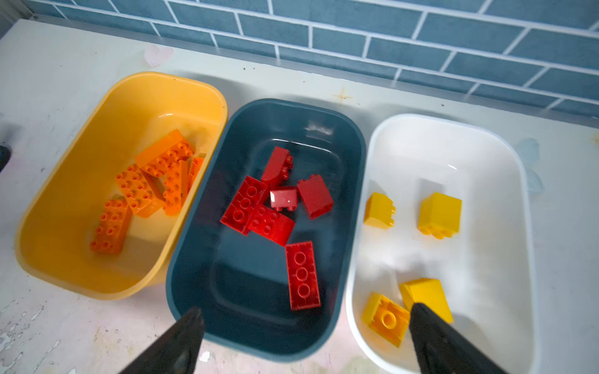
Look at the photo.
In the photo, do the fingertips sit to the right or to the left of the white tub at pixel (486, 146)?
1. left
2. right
1. left
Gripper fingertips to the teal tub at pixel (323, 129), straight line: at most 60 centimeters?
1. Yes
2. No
1. Yes
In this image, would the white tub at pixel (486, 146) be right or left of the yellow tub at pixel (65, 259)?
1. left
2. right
2. right
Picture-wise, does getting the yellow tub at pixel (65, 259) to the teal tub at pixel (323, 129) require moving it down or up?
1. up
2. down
1. up
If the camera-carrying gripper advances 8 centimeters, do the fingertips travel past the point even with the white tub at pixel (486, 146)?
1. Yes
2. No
2. No
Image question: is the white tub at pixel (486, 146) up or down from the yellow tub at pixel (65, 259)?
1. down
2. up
2. up
